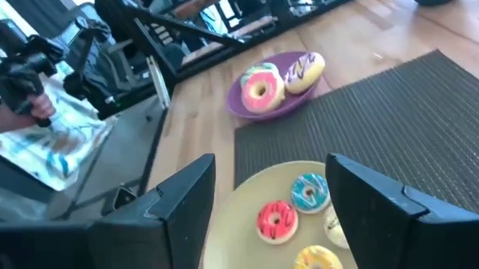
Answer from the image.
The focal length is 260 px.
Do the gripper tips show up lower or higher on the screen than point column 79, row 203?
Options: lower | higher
higher

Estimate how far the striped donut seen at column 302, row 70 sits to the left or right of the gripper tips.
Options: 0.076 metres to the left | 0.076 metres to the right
0.076 metres to the right

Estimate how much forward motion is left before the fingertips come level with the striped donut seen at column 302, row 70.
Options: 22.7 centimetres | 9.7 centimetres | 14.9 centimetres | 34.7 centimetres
34.7 centimetres

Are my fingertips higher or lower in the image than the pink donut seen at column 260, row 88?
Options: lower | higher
lower

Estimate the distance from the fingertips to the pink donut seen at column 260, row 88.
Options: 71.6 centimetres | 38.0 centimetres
38.0 centimetres

